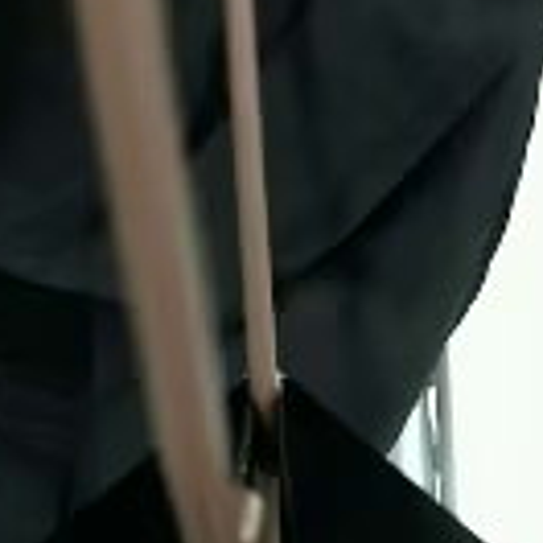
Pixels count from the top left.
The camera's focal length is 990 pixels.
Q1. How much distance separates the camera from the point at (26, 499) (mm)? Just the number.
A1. 325

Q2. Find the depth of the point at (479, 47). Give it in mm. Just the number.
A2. 220

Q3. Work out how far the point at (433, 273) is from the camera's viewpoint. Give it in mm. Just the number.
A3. 248

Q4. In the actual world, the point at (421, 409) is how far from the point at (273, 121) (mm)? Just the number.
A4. 192

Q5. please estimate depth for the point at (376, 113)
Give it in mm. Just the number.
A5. 218

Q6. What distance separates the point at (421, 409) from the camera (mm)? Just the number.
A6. 371

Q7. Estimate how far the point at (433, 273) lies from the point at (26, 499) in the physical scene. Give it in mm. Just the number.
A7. 162

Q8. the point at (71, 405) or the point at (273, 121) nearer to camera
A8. point at (273, 121)

